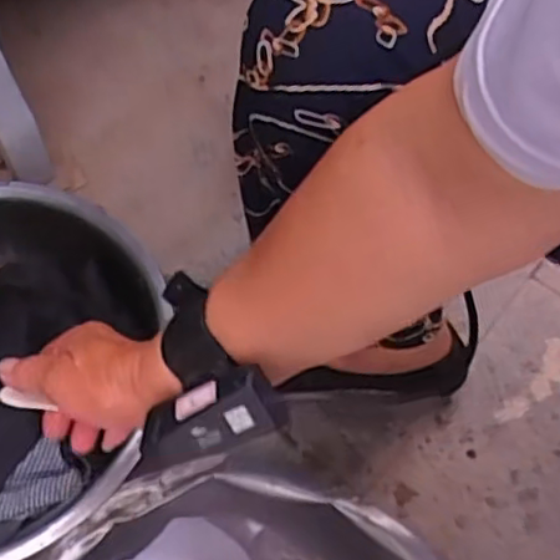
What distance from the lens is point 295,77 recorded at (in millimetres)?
379

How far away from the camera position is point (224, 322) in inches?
15.31

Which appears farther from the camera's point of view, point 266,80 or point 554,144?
point 266,80

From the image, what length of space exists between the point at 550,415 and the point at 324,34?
0.51 meters

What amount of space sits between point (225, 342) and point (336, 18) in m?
0.17

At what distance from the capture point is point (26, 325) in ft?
1.99

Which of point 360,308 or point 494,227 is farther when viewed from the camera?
point 360,308

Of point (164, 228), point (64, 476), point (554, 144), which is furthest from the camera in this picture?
point (164, 228)

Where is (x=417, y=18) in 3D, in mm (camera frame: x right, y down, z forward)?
(67, -128, 367)

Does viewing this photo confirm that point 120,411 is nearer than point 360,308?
No

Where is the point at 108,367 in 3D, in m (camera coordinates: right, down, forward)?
(-0.095, 0.048, 0.431)

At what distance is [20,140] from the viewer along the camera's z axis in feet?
2.52

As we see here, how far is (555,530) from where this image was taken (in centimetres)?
70.7

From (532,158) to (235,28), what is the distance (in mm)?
697

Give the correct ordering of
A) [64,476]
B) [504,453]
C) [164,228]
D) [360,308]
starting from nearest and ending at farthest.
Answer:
[360,308] → [64,476] → [504,453] → [164,228]

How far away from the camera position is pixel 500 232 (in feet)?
1.03

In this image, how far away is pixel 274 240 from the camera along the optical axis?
37.1cm

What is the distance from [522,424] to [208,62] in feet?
1.72

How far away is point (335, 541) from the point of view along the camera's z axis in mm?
655

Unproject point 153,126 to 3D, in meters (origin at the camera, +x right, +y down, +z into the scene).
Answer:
(-0.145, -0.176, 0.864)

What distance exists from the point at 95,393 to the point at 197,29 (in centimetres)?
59.8

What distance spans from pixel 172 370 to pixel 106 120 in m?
0.51

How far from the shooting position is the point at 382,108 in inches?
13.20
